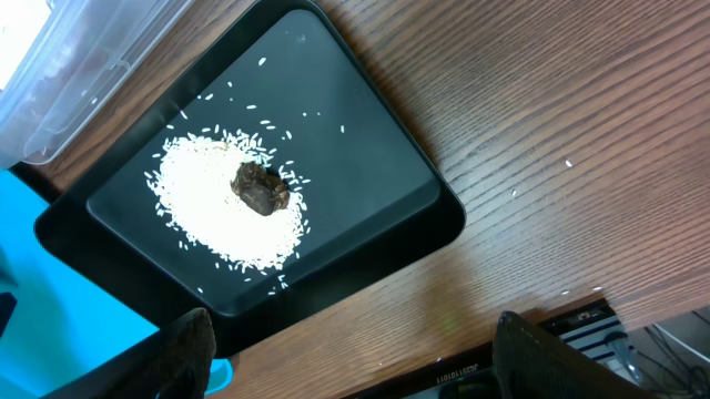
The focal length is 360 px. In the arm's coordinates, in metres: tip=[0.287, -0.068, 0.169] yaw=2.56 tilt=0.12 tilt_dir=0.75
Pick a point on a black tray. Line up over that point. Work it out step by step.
Black tray: at (401, 220)
Going straight down, the gripper lands at: (360, 115)
Gap right in the picture: about 0.033 m
Gap up in the picture: about -0.085 m
Picture right, in the arm's axes = (cos(yaw), sin(yaw)) = (cos(2.56), sin(2.56)) = (-0.836, 0.549)
Picture up, in the arm's axes = (-sin(yaw), cos(yaw)) = (-0.549, -0.836)
Move = gap right * picture right + gap up * picture up = 0.033 * (-0.836, 0.549) + (-0.085) * (-0.549, -0.836) = (0.019, 0.089) m
New position = tip + move = (0.287, -0.068) + (0.019, 0.089) = (0.306, 0.021) m
Length of the move = sqrt(0.019^2 + 0.089^2) = 0.091 m
Already lined up (within 0.02 m)? 0.091 >= 0.02, so no
